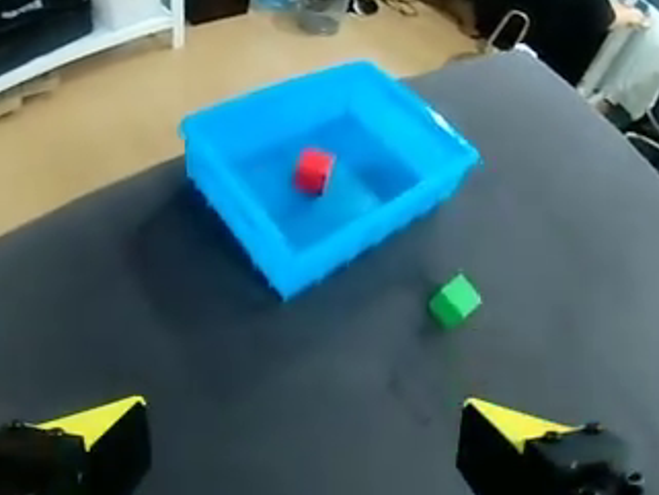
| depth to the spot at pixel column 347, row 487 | 27 centimetres. |
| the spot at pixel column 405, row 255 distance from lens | 39 centimetres. |
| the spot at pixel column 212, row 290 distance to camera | 34 centimetres. |
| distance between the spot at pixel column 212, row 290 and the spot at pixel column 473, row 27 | 262 centimetres. |
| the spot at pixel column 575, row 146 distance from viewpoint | 58 centimetres. |
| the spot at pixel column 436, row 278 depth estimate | 39 centimetres. |
